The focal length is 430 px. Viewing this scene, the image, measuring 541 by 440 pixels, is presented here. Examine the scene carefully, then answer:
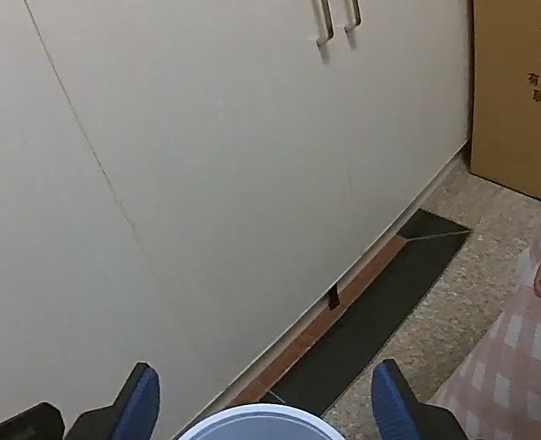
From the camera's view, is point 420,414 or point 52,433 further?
point 52,433

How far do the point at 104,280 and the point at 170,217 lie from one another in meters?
0.11

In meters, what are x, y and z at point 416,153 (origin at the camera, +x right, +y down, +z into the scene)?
(0.317, -0.149, 0.902)

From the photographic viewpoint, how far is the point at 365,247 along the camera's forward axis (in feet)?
2.89

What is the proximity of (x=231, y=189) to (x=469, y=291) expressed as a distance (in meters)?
0.56

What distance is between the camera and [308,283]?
0.77 meters

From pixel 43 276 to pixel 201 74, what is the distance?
10.91 inches

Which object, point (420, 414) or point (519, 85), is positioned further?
point (519, 85)

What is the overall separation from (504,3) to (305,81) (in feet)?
1.89

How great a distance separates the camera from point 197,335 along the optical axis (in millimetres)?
606

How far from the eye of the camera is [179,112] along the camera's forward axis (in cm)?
46.2

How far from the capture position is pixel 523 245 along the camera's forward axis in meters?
0.88

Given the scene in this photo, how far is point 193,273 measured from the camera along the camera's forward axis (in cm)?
55.9

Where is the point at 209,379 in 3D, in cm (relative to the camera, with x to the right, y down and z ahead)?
(-9.9, 25.7, 66.6)

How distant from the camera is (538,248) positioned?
11.47 inches

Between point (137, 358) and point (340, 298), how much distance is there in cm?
47.3

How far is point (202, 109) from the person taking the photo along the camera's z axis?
19.03 inches

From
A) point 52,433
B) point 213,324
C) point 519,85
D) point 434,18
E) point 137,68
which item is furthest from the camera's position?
point 519,85

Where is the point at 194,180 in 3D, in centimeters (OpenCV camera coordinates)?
(-9.0, -4.8, 51.1)

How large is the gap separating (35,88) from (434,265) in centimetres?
83.4

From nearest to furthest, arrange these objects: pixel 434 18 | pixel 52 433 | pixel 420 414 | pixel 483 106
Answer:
pixel 420 414, pixel 52 433, pixel 434 18, pixel 483 106

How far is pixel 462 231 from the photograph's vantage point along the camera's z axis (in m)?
0.96

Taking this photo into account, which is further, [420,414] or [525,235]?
[525,235]
